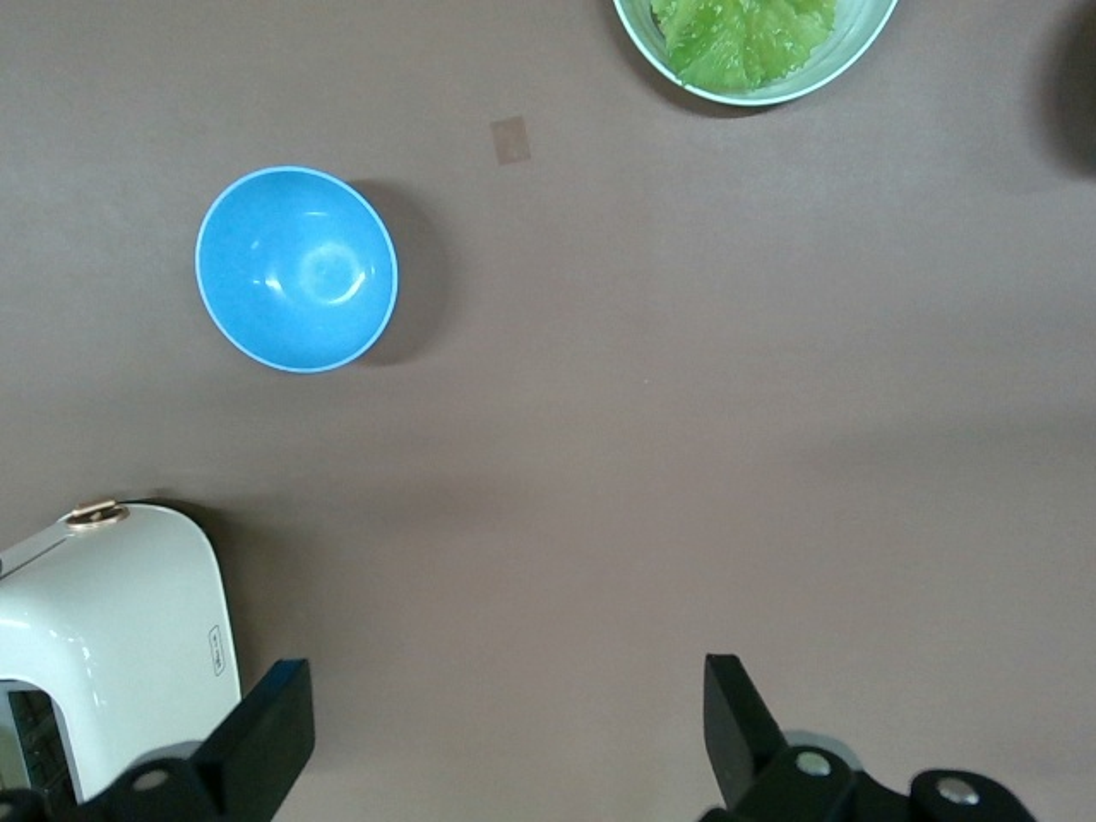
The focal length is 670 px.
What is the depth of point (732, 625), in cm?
56.0
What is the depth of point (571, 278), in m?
0.49
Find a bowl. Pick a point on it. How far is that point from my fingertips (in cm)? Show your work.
Where the fingertips would meet: at (511, 669), depth ≈ 16.4 cm
Bowl: at (295, 256), depth ≈ 48.2 cm
Ahead = object depth - fingertip depth = 48.2 - 16.4 = 31.8 cm
Right of the fingertips ≈ -17.8 cm
Down from the fingertips ≈ -18.1 cm
Straight-line distance = √(ahead² + right² + down²) = √(31.8² + (-17.8)² + (-18.1)²) = 40.7 cm
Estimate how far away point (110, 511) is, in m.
0.50
